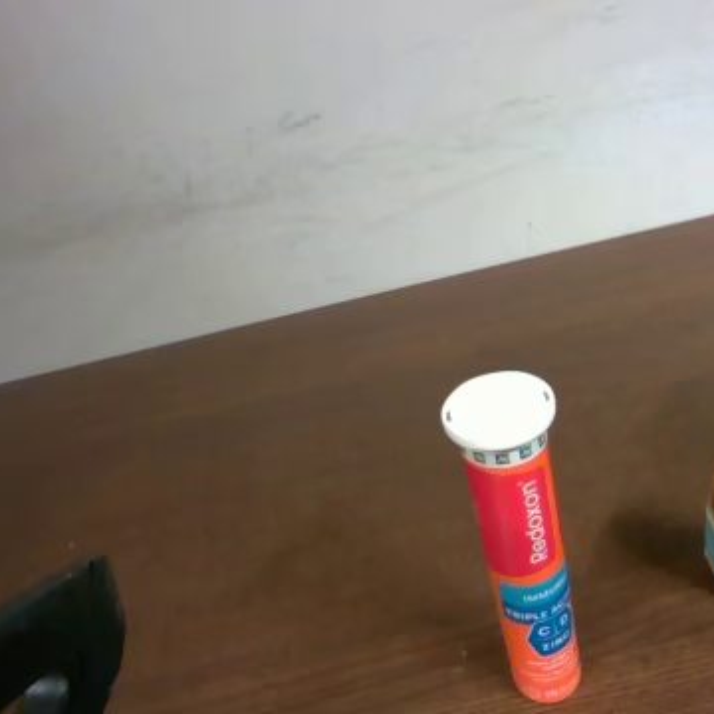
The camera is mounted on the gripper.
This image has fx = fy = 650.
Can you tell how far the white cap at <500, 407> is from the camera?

18.2 cm

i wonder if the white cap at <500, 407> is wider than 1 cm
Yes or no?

yes

